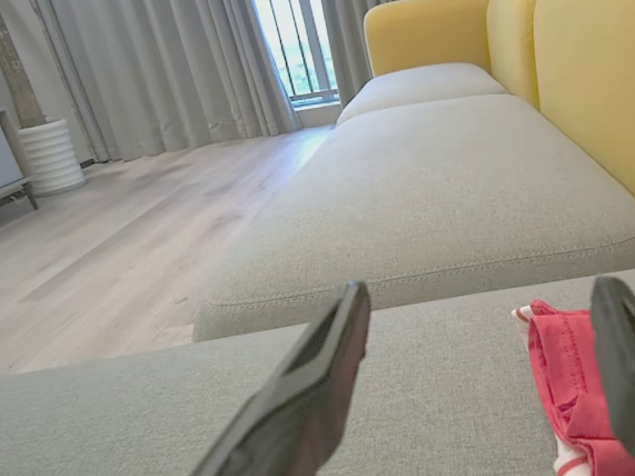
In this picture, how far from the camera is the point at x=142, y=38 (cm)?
382.0 cm
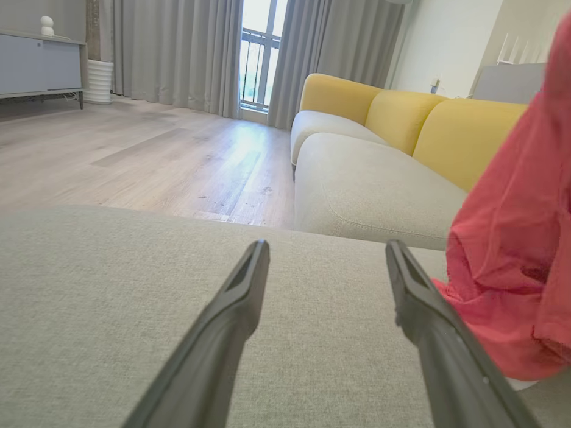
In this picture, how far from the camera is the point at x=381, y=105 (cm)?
226.2 cm
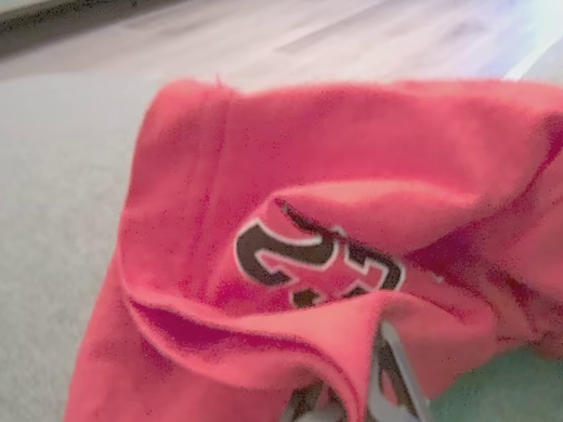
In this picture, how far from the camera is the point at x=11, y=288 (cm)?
22.7 cm
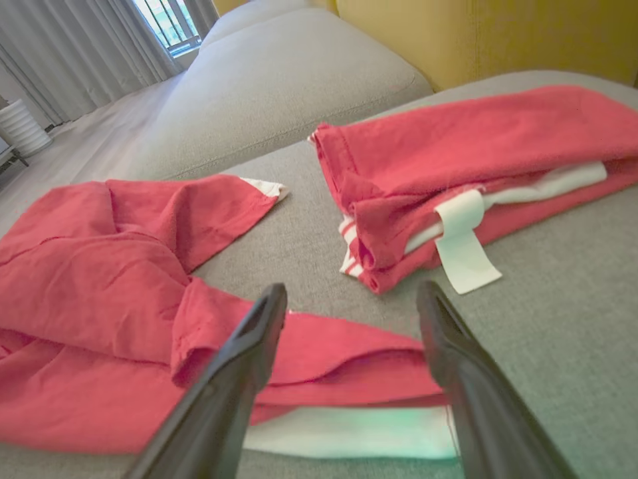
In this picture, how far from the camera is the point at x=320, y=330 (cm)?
15.8 cm
